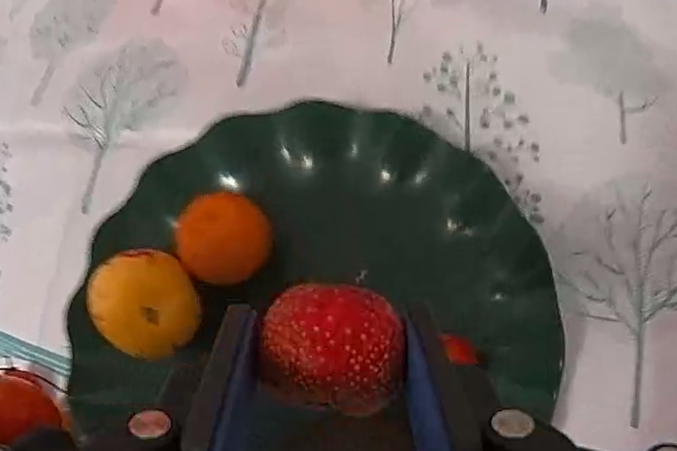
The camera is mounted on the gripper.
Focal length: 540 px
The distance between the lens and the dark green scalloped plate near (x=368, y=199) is 26.8 centimeters.
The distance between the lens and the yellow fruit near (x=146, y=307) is 22.8 centimeters.
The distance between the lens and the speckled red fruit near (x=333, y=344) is 10.5 centimeters.
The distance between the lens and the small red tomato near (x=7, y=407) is 13.4 centimeters.
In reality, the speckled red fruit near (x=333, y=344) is 3.0 centimeters wide.
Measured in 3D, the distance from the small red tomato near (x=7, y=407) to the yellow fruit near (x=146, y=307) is 9.6 centimeters.
